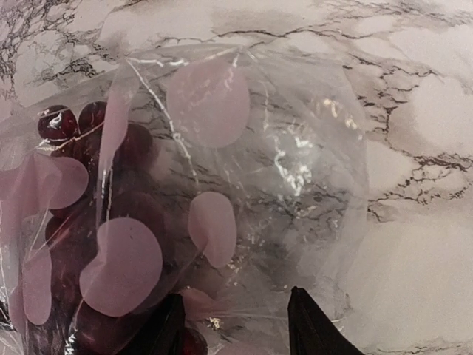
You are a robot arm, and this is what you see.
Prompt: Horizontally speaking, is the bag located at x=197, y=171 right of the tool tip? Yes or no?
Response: no

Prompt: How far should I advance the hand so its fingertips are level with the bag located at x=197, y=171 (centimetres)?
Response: 4.2

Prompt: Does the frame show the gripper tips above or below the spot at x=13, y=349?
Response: above

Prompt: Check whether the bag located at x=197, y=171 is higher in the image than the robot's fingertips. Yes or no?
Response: yes

